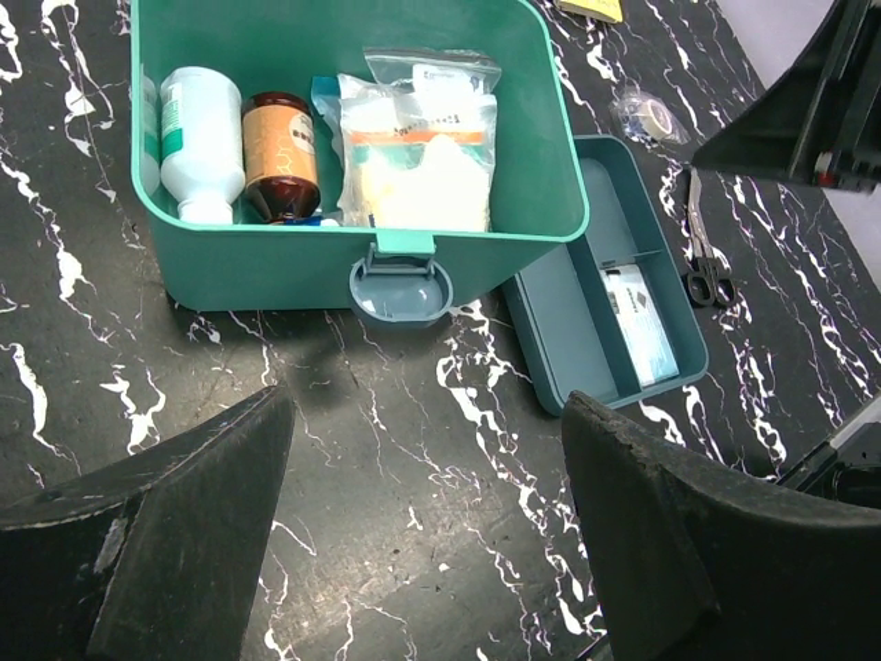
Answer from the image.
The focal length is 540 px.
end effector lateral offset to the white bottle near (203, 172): left 12.5cm
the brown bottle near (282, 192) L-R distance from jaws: left 8.5cm
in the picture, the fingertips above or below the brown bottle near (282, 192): below
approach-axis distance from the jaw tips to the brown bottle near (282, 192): 18.2cm
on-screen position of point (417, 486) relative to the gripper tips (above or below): below
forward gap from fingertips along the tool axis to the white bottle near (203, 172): 17.6cm
